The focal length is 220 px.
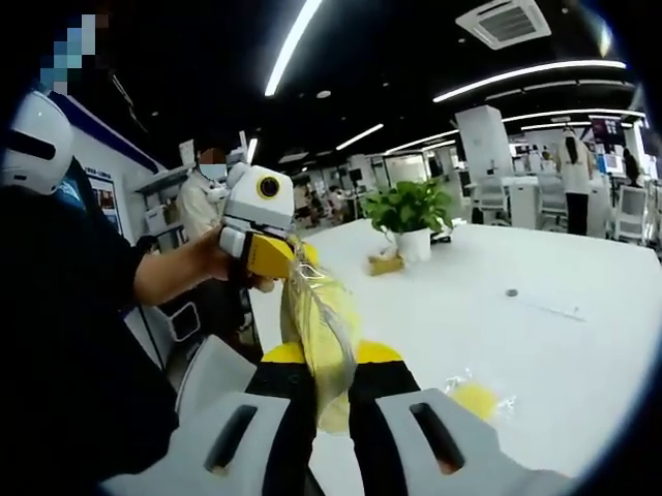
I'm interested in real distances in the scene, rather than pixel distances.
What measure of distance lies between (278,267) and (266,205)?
10.9cm

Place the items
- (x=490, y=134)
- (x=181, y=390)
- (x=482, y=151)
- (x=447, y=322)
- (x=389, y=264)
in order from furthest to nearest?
(x=482, y=151) > (x=490, y=134) > (x=389, y=264) > (x=447, y=322) > (x=181, y=390)

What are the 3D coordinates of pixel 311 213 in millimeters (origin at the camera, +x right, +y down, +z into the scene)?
(-561, -822, 5798)

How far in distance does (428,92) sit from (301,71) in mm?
2404

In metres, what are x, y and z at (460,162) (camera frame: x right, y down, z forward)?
(3.197, -2.038, 4.528)

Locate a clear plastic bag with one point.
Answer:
[323, 330]

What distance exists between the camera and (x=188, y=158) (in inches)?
76.60

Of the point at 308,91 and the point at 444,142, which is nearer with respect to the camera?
the point at 308,91

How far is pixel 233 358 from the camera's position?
375 millimetres

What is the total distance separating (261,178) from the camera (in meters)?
0.215

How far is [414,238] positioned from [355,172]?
499.0 cm

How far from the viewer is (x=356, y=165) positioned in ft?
17.681

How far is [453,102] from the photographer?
3560 mm

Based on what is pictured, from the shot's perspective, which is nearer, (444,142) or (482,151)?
(482,151)

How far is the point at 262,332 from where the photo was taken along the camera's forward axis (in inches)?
23.76

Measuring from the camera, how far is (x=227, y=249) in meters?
0.164

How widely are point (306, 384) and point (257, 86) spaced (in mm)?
3275

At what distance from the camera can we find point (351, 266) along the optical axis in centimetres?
97.2

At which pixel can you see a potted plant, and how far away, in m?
(412, 219), 0.746 m

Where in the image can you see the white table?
(538, 341)
